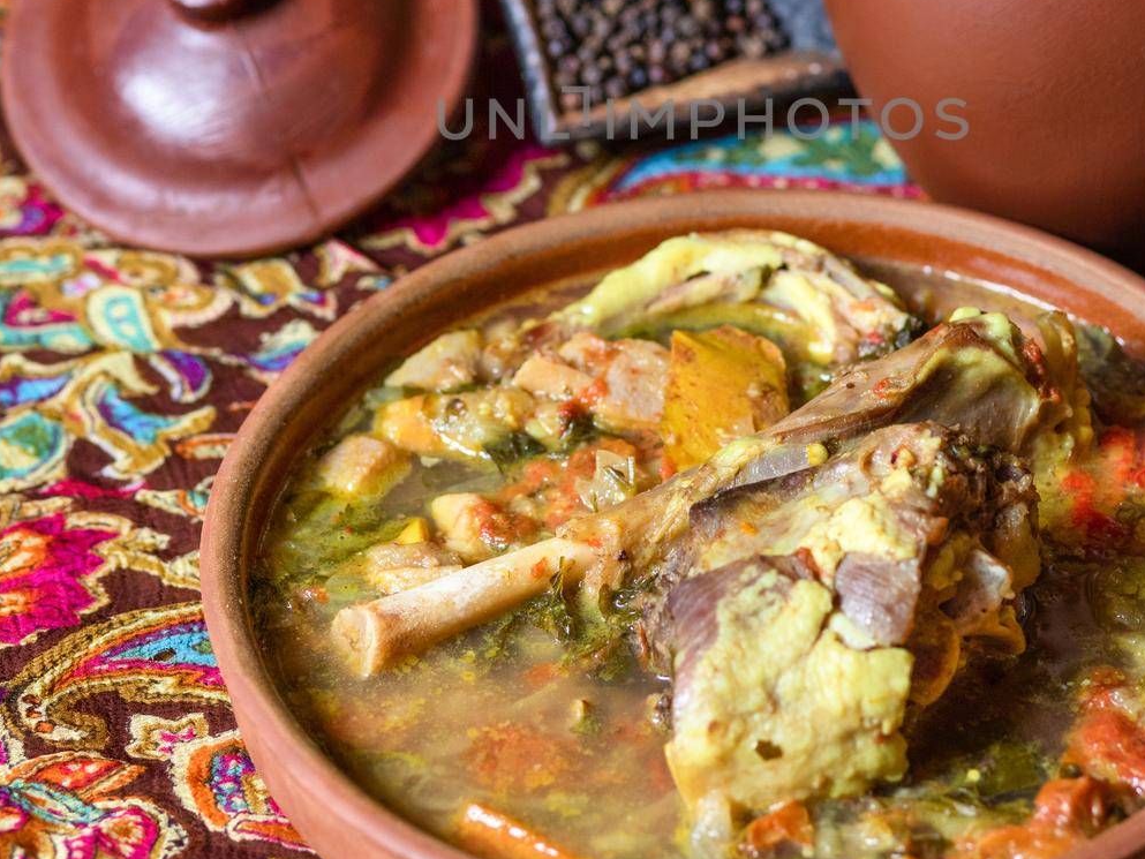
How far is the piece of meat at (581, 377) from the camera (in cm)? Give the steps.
Endpoints: (514, 375), (665, 393)
Physical size: about 3.7 cm
Size in pixels = sqrt((665 - 514)^2 + (393 - 375)^2) = 152 px
Focal length: about 3880 px
Depth = focal length * physical size / size in pixels = 3880 * 3.7 / 152 = 94.4 cm
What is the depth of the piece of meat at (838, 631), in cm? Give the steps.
Endpoints: (647, 647), (1035, 496)
Physical size: about 8.9 cm
Size in pixels = sqrt((1035 - 647)^2 + (647 - 496)^2) = 416 px
Depth = focal length * physical size / size in pixels = 3880 * 8.9 / 416 = 83.0 cm
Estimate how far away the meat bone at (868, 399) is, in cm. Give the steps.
Endpoints: (333, 619), (1040, 367)
Physical size: about 16.9 cm
Size in pixels = sqrt((1040 - 333)^2 + (619 - 367)^2) = 751 px
Depth = focal length * physical size / size in pixels = 3880 * 16.9 / 751 = 87.3 cm
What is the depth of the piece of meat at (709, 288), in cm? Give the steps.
Endpoints: (586, 293), (910, 331)
Physical size: about 8.0 cm
Size in pixels = sqrt((910 - 586)^2 + (331 - 293)^2) = 326 px
Depth = focal length * physical size / size in pixels = 3880 * 8.0 / 326 = 95.2 cm
